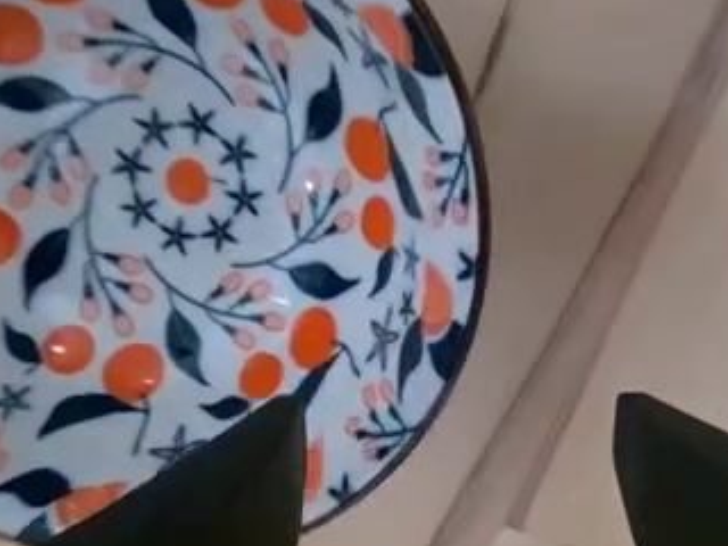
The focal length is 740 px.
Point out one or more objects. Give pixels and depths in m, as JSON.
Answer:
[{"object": "floral mini bowl", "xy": [76, 194], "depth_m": 0.150}]

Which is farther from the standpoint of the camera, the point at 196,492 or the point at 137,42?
the point at 137,42

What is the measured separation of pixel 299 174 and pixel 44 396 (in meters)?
0.066

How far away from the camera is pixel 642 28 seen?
144mm

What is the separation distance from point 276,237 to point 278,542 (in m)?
0.076

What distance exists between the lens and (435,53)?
0.099 meters

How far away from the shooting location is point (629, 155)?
0.499 feet

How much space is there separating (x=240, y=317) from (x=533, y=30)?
0.084m

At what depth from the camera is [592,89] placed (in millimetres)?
149

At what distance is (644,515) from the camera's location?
9.2cm

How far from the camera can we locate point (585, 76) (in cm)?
14.8

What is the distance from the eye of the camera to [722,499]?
0.245 ft

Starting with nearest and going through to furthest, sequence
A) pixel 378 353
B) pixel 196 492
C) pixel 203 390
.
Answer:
pixel 196 492, pixel 378 353, pixel 203 390

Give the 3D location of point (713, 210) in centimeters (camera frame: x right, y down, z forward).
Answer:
(7.4, -1.3, 15.3)

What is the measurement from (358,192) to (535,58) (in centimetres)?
4.5

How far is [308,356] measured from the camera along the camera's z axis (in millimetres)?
149

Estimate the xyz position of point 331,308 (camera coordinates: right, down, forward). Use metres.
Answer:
(-0.006, 0.007, 0.149)

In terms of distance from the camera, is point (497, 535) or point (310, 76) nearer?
point (310, 76)
